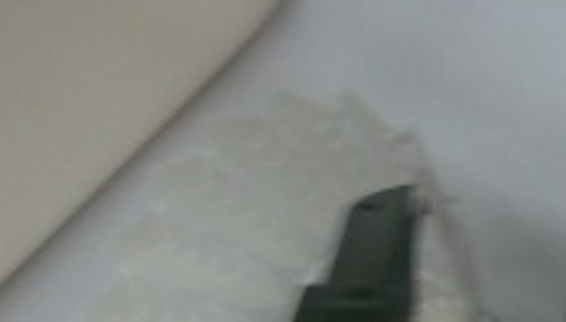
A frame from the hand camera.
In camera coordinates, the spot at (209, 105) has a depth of 204 mm.
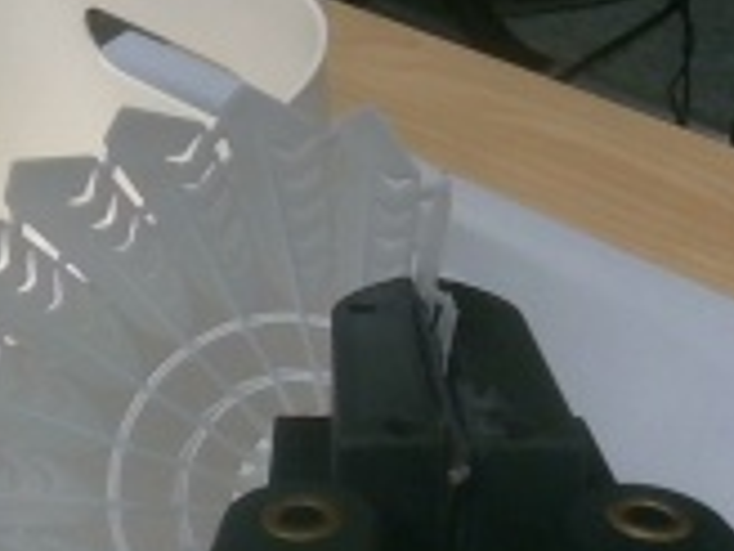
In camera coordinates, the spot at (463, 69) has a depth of 492 mm.
